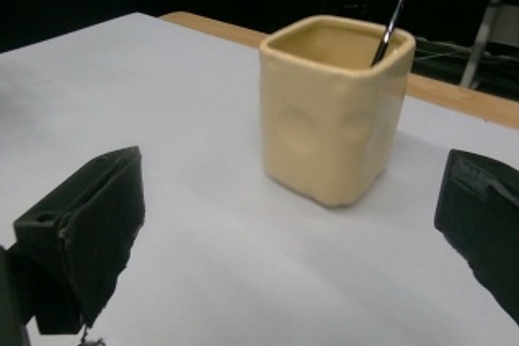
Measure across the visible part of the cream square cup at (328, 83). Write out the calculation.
Real size ≈ 13.3 cm
Edges: (302, 195), (344, 18)
Size in pixels = sqrt((344 - 302)^2 + (195 - 18)^2) = 182 px
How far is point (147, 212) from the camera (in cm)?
26.5
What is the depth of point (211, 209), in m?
0.27
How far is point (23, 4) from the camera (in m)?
1.04
